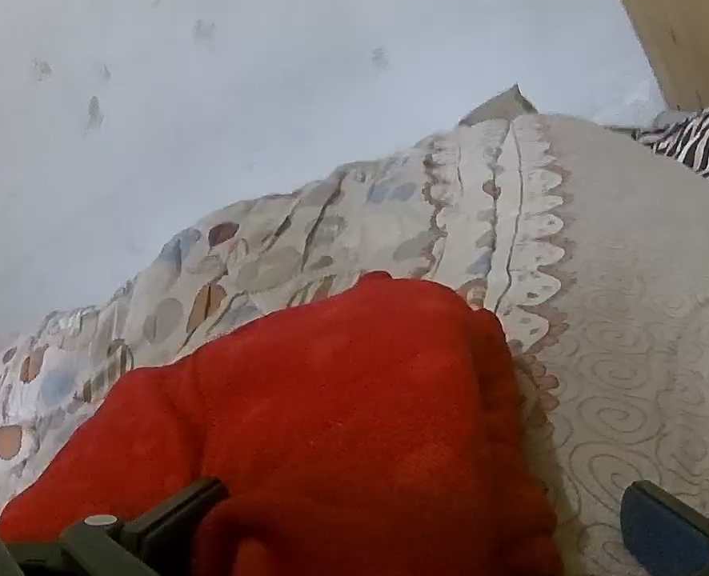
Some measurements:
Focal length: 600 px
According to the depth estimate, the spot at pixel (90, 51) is 1.5 m from the camera.
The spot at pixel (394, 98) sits 1.4 m from the camera.
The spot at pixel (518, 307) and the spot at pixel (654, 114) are 1.3 m apart.
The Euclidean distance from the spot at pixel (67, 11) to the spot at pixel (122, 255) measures 0.8 m.
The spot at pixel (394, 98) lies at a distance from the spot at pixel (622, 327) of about 1.3 m.
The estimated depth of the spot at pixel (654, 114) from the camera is 1.3 m.
